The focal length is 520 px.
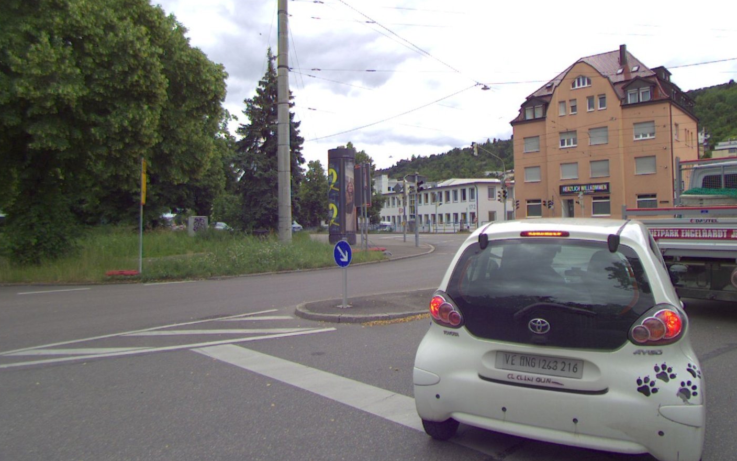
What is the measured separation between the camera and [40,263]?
1524cm

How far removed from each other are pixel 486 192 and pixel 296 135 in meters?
44.2

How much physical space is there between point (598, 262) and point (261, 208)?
94.1 feet

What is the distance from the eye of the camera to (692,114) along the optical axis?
57330 mm

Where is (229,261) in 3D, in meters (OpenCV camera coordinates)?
(-4.47, 0.94, 16.50)

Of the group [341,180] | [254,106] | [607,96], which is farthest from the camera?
[607,96]

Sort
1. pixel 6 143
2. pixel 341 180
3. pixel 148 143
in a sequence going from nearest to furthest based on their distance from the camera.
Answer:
pixel 6 143
pixel 148 143
pixel 341 180

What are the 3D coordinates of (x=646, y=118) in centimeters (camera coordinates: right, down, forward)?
(2639, -1028, 4863)

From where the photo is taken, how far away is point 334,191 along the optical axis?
26.5 m

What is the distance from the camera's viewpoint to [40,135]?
1416 centimetres

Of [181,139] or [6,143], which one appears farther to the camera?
[181,139]

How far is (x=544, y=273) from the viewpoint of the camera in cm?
398

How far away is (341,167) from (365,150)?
5365cm

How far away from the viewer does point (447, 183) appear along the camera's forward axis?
253 feet

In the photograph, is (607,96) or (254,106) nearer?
(254,106)

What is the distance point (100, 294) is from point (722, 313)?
11014 millimetres

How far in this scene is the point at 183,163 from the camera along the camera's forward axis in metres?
19.1

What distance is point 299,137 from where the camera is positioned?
104ft

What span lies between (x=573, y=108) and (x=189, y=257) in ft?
151

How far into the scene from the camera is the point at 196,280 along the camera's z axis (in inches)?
527

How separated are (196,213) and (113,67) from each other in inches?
739

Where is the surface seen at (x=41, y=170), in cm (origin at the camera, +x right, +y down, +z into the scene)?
(-1061, -188, 1659)

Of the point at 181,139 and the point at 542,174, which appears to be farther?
the point at 542,174
